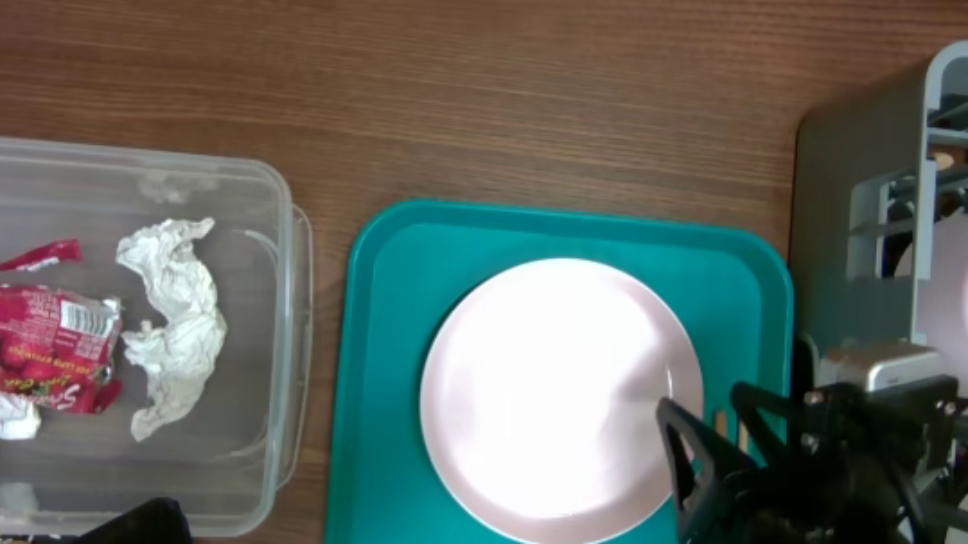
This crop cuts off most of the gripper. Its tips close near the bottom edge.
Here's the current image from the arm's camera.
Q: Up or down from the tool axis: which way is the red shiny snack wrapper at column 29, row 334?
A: down
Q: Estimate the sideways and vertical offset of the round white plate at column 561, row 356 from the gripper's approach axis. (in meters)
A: right: 0.063, down: 0.121
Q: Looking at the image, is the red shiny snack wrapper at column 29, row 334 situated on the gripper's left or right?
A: left
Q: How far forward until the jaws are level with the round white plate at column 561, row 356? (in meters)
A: 0.274
